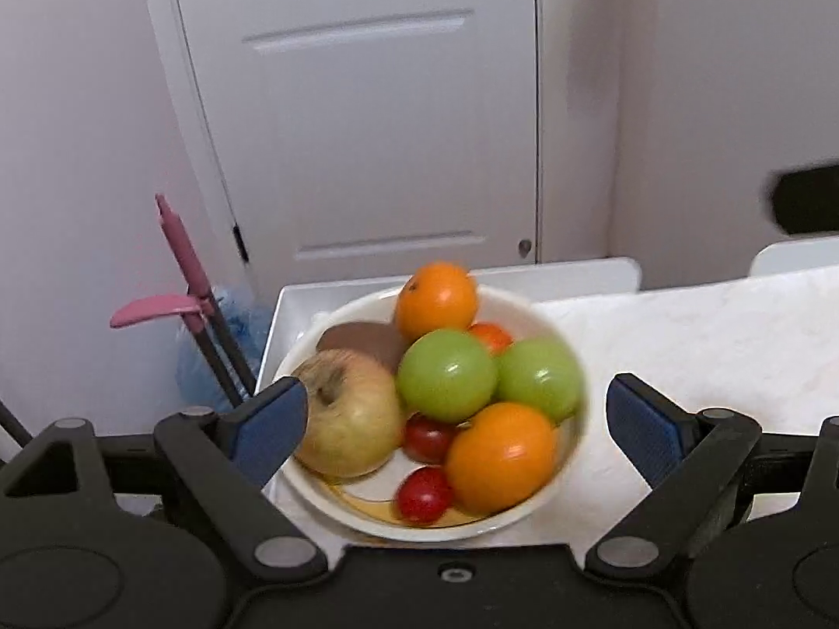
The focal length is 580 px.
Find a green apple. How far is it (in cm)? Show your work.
Position in the image: (445, 379)
Edges: (405, 354), (491, 396)
Span in pixels = √((491 − 405)² + (396 − 354)²) = 96 px
Real span ≈ 5.2 cm
Depth = focal length × real span / span in pixels = 580 × 5.2 / 96 = 31.4 cm
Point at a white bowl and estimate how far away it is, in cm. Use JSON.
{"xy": [505, 309], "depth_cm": 40.8}
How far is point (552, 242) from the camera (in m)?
1.51
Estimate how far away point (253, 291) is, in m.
1.52
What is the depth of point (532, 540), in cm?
29.4
